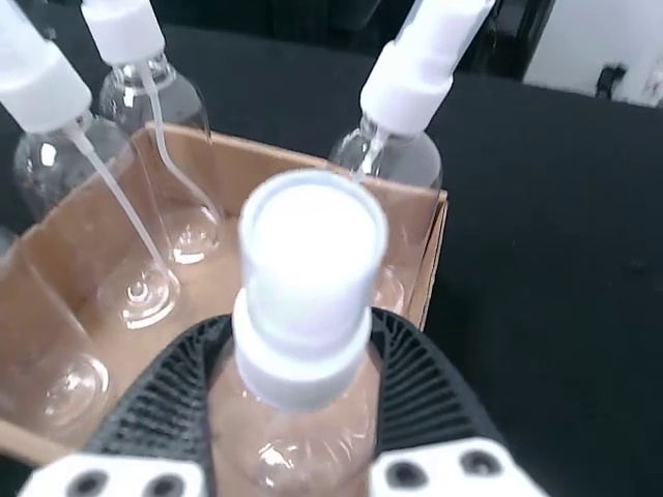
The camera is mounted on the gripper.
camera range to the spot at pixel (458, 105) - 31.4 centimeters.
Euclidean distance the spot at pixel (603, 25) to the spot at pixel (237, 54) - 129.0 centimeters.
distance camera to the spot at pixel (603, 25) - 124.9 centimeters.
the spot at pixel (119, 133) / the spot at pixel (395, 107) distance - 9.3 centimeters.
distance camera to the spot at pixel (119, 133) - 16.0 centimeters.
